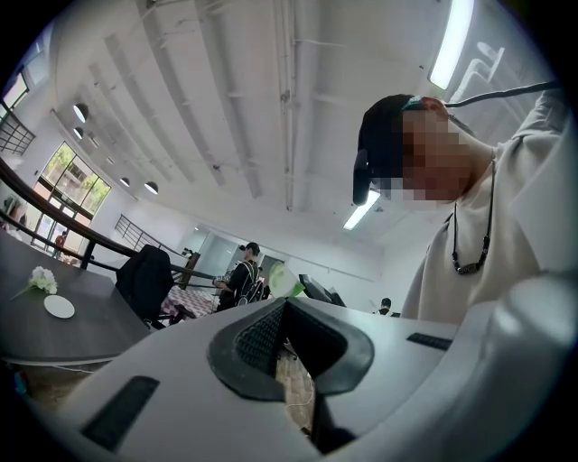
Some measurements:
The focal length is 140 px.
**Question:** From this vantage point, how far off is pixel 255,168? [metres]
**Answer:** 3.070 metres

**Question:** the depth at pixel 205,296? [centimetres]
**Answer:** 168.9 centimetres

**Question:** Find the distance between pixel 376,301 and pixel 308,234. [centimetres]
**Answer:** 246.2 centimetres

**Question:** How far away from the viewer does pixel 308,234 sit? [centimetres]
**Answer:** 357.1 centimetres

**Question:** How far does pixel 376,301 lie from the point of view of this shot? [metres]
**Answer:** 2.766 metres

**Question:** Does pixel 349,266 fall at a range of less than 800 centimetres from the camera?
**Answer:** yes

